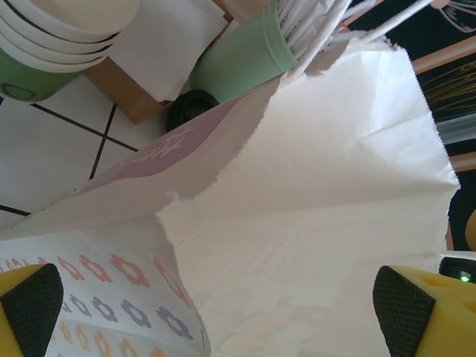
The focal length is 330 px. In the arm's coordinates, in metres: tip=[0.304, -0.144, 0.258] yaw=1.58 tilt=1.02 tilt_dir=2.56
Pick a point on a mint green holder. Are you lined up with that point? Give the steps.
Mint green holder: at (253, 54)
Going straight down, the gripper lands at: (16, 272)
Error right in the picture ≈ 0.171 m
Error up in the picture ≈ 0.234 m
Picture right, in the arm's axes = (cos(yaw), sin(yaw)) = (cos(1.58), sin(1.58)) = (-0.009, 1.000)
Picture up, in the arm's axes = (-sin(yaw), cos(yaw)) = (-1.000, -0.009)
Move = error right × picture right + error up × picture up = 0.171 × (-0.009, 1.000) + 0.234 × (-1.000, -0.009) = (-0.236, 0.169) m
Goal = tip + move = (0.304, -0.144) + (-0.236, 0.169) = (0.068, 0.025) m
Distance to move = √((-0.236)² + 0.169²) = 0.290 m
Lined up (within 0.02 m)? 0.290 ≥ 0.02, so no
